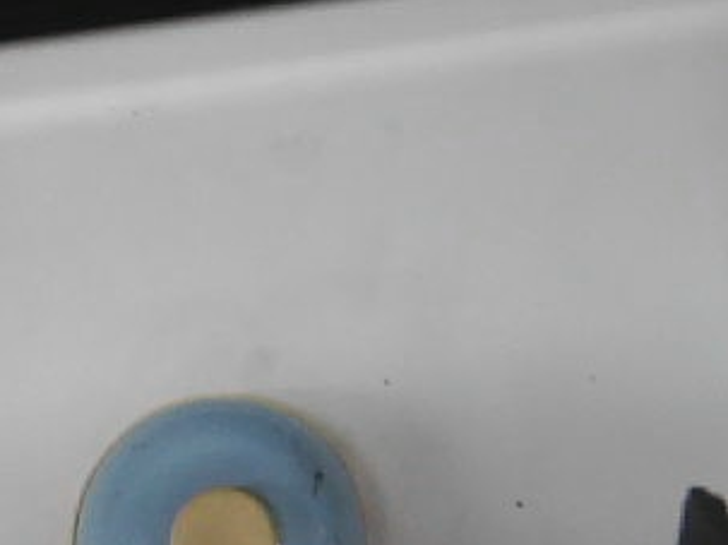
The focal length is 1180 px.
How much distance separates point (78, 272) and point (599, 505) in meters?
0.131

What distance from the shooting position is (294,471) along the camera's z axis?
0.229 m

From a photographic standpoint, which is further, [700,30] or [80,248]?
[700,30]

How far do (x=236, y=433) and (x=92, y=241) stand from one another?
70mm

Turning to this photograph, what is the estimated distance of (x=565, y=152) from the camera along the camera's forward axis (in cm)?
29.3

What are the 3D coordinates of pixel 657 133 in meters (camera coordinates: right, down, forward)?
(0.070, -0.033, 0.297)

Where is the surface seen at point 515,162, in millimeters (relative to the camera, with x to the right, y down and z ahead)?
(36, -26, 291)

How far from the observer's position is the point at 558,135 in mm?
294

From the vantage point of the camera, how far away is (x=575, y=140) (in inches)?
11.57

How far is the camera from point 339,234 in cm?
28.1

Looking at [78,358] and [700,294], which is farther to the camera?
[700,294]

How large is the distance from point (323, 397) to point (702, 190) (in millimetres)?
105

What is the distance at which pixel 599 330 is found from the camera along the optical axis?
0.923 ft

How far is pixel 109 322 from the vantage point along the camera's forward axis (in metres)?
0.269

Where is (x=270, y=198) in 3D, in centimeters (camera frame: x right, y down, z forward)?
(-2.2, -1.8, 28.2)

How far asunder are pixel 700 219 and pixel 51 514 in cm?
16.7

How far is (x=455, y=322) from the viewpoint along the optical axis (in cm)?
27.8

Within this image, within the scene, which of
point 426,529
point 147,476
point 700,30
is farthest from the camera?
point 700,30

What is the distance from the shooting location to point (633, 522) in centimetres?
27.0

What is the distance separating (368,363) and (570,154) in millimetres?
72

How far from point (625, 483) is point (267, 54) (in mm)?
133

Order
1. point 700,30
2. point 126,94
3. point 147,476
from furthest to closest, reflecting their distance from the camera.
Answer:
point 700,30 → point 126,94 → point 147,476

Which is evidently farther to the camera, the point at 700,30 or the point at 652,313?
the point at 700,30
